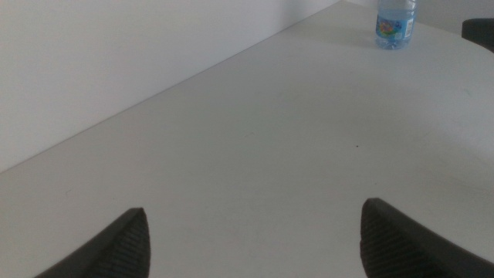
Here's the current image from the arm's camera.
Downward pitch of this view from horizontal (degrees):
42
